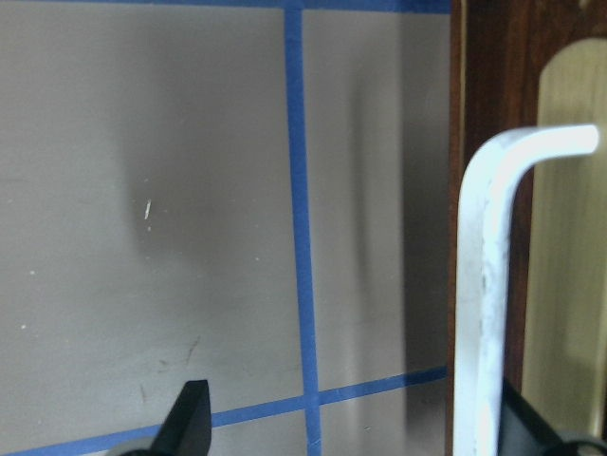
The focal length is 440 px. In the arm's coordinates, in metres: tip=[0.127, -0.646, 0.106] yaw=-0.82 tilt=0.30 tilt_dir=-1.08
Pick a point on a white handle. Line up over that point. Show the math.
White handle: pixel (484, 286)
Where the gripper would land: (275, 292)
Gap right in the picture ≈ 0.025 m
Gap up in the picture ≈ 0.049 m
Picture right, in the arm's axes = (cos(yaw), sin(yaw)) = (cos(-0.82), sin(-0.82)) = (0.682, -0.731)
Picture up, in the arm's axes = (-sin(yaw), cos(yaw)) = (0.731, 0.682)
Move = gap right × picture right + gap up × picture up = 0.025 × (0.682, -0.731) + 0.049 × (0.731, 0.682) = (0.053, 0.015) m
Goal = tip + move = (0.127, -0.646) + (0.053, 0.015) = (0.180, -0.631) m
Distance to move = √(0.053² + 0.015²) = 0.055 m
Lined up to begin with (within 0.02 m)? 0.055 ≥ 0.02, so no
